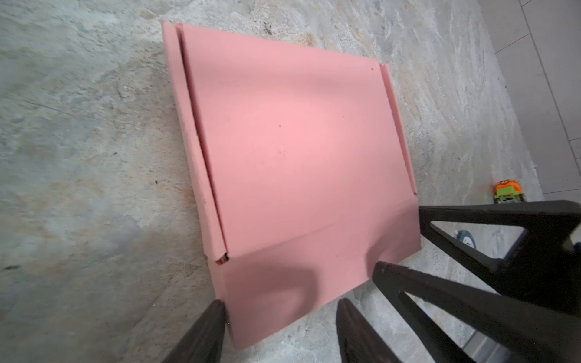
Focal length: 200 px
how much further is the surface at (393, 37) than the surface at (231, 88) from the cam 6.7 inches.
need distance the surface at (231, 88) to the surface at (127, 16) 3.7 inches.
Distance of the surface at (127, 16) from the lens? 5.0 inches.
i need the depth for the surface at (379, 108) 6.0 inches.
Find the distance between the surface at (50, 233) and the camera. 3.7 inches.
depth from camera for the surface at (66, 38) 4.3 inches.
